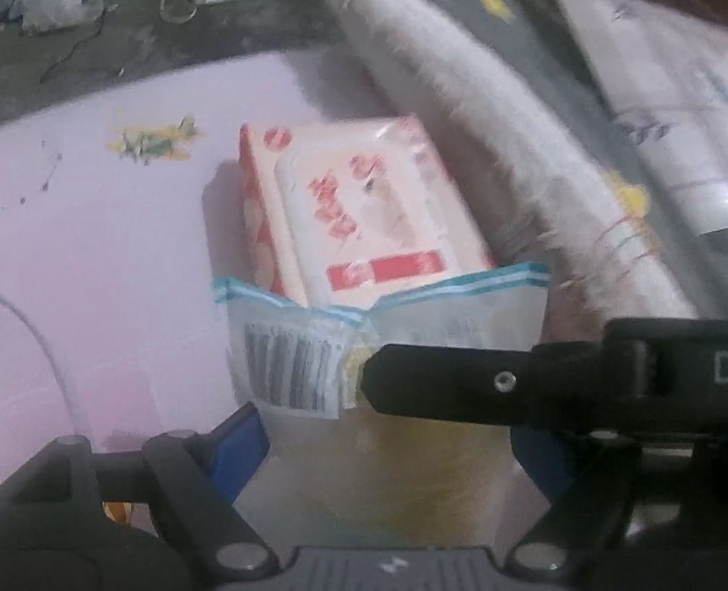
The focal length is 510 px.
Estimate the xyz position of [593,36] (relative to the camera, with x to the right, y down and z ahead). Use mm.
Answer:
(196, -225, 363)

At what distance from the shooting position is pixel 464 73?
11.19 inches

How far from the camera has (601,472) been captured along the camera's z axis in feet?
0.268

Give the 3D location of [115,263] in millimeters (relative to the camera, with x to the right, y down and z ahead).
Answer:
(-142, -18, 264)

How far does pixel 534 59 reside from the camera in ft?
1.033

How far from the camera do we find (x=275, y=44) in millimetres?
1165

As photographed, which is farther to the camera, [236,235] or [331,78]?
[331,78]

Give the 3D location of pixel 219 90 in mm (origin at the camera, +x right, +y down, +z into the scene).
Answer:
(-112, -156, 353)

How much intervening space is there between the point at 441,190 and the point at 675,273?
0.481 feet

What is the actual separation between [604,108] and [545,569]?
38.2 cm

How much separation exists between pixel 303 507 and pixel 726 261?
0.343 m

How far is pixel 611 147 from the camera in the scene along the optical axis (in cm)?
29.2

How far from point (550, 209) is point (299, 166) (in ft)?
0.437

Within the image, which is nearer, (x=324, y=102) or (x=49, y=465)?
(x=49, y=465)

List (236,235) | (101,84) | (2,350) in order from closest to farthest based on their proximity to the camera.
(2,350) → (236,235) → (101,84)

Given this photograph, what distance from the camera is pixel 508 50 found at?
0.309 meters

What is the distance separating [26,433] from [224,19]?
4.242 feet

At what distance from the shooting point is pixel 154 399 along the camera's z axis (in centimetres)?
23.2

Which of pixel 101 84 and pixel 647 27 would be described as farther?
pixel 101 84

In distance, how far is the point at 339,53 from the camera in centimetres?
40.6

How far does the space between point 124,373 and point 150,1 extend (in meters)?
1.379

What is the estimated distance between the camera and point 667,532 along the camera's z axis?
0.197 feet

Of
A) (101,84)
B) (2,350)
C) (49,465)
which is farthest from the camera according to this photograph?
(101,84)
